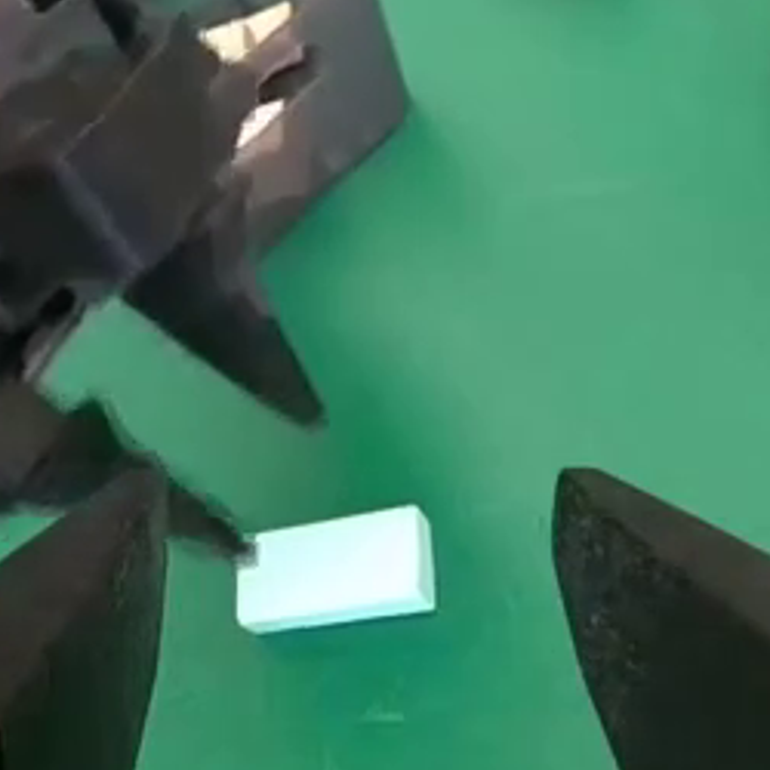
how wide would u say the block located at (337, 571) is
a. 0.032 m b. 0.050 m
-> a
